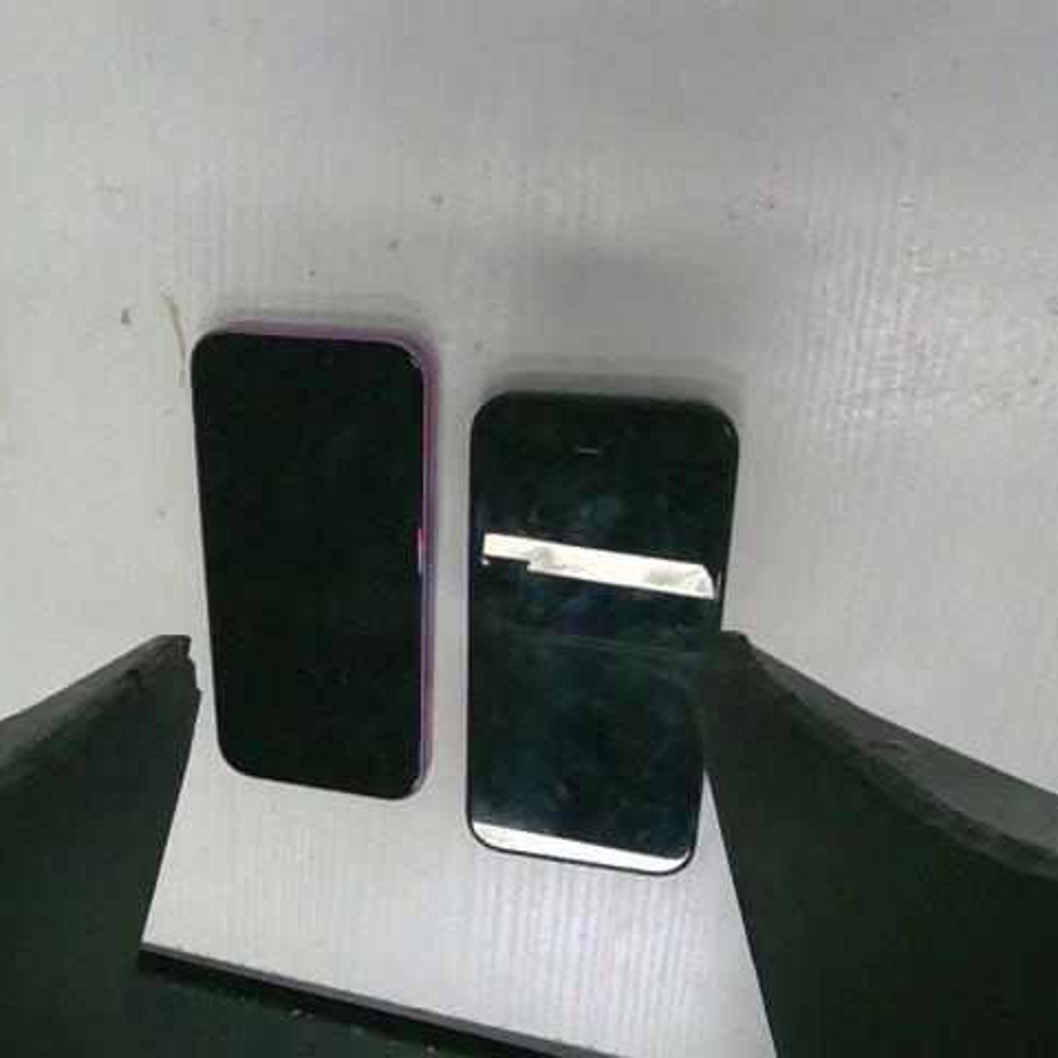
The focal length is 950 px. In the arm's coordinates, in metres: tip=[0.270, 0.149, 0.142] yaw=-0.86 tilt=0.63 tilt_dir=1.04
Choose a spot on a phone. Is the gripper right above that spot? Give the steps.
Phone: at (602, 472)
Where the gripper would land: (553, 480)
Gap right in the picture: about 0.013 m
Gap up in the picture: about 0.003 m
Picture right, in the arm's axes = (cos(yaw), sin(yaw)) = (cos(-0.86), sin(-0.86)) = (0.652, -0.758)
Picture up, in the arm's axes = (-sin(yaw), cos(yaw)) = (0.758, 0.652)
Move = gap right * picture right + gap up * picture up = 0.013 * (0.652, -0.758) + 0.003 * (0.758, 0.652) = (0.011, -0.008) m
New position = tip + move = (0.270, 0.149) + (0.011, -0.008) = (0.281, 0.141) m
Length of the move = sqrt(0.011^2 + (-0.008)^2) = 0.014 m
Lined up (within 0.02 m)? 0.014 < 0.02, so yes
